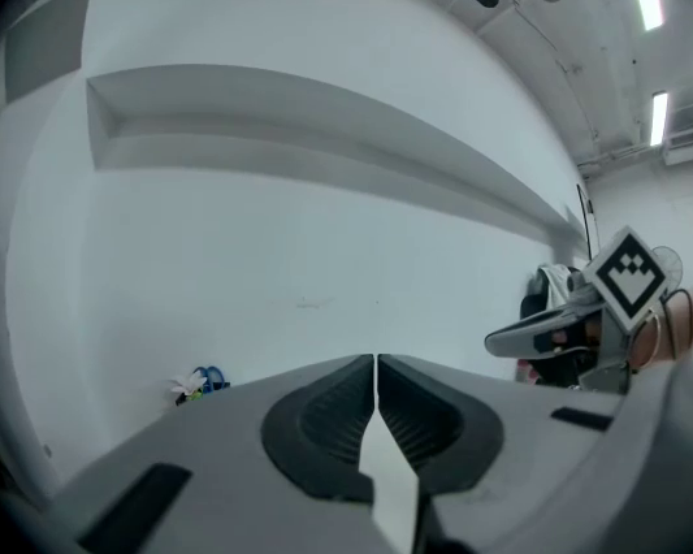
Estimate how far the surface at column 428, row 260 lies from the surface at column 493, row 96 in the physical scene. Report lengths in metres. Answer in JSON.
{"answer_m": 0.888}
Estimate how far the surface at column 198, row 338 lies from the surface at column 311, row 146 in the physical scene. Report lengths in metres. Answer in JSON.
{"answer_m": 0.515}
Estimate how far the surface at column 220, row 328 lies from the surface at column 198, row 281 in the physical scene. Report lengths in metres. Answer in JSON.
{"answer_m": 0.105}
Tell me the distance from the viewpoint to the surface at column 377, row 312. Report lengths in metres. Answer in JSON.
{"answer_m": 0.495}
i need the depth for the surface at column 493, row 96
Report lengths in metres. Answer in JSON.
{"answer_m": 0.530}
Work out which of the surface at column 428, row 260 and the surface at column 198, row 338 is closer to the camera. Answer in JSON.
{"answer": "surface at column 198, row 338"}
